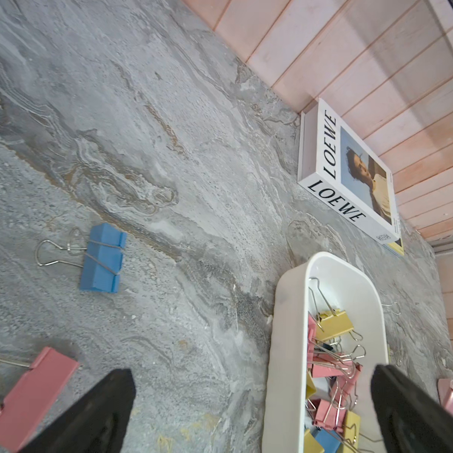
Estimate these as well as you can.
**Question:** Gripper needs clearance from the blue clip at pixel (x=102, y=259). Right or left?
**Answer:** right

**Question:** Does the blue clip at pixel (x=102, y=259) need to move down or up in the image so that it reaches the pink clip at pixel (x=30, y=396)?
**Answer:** down

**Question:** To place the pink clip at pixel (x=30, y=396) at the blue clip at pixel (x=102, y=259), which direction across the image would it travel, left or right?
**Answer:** right

